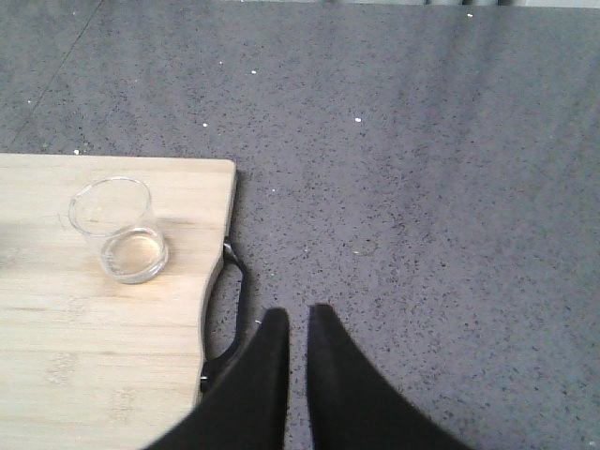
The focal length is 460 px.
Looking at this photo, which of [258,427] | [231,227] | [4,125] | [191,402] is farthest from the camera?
[4,125]

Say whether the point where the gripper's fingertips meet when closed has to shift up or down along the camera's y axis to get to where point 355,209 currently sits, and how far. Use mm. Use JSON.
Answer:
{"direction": "up", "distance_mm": 36}

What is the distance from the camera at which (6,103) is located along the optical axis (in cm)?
47.4

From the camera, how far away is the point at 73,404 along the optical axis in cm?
26.8

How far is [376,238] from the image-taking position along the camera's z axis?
0.369 m

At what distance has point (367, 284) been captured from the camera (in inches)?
13.47

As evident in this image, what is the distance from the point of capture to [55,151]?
430 millimetres

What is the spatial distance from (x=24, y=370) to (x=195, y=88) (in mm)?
319

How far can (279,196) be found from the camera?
398 mm

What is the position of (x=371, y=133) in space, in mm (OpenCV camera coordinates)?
(67, -80, 451)

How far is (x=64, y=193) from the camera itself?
37.4cm

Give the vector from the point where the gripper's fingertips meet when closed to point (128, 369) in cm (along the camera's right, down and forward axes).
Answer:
(-10.7, 6.2, 16.4)

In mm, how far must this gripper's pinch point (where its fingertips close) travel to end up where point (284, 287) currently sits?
224

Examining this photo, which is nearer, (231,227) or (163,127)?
(231,227)

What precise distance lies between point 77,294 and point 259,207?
0.151 metres

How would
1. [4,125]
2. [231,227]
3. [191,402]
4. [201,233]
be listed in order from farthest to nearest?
1. [4,125]
2. [231,227]
3. [201,233]
4. [191,402]

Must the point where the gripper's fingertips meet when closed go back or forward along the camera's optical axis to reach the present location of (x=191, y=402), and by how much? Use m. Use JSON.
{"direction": "forward", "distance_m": 0.152}

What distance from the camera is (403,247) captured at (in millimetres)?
363

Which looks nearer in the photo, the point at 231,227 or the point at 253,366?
the point at 253,366

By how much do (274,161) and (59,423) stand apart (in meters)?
0.259

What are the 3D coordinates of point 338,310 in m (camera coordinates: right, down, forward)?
(0.025, 0.068, 0.328)

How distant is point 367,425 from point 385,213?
0.326 metres

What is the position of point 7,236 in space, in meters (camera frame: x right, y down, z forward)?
(-0.221, 0.016, 0.346)

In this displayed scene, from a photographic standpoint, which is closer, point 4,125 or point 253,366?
point 253,366

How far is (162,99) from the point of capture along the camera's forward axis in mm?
482

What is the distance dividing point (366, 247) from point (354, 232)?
1.8 cm

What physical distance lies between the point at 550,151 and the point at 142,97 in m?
0.409
